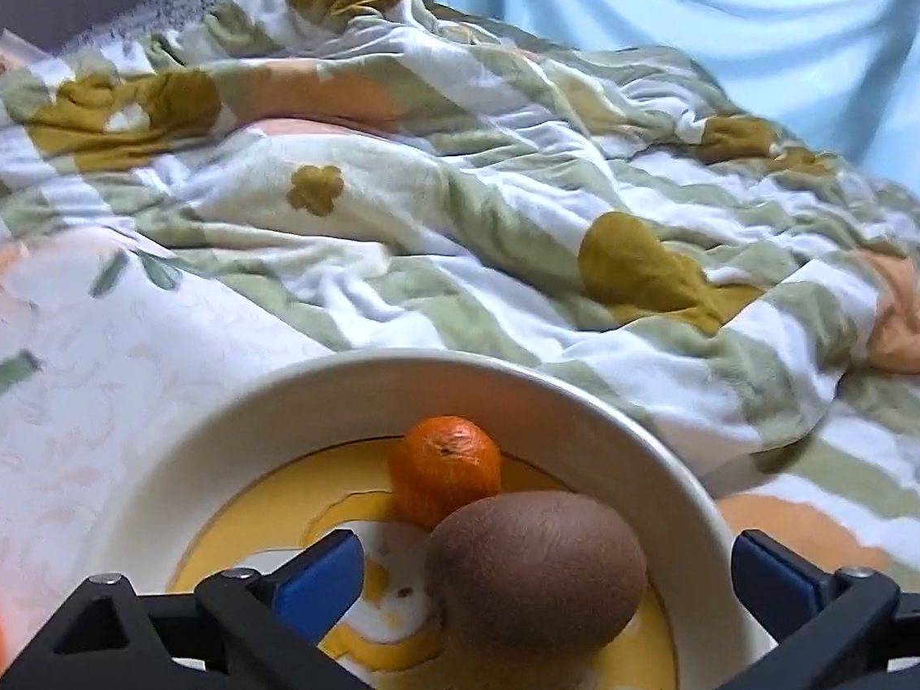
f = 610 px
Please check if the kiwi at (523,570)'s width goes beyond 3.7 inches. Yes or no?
no

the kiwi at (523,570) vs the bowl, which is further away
the bowl

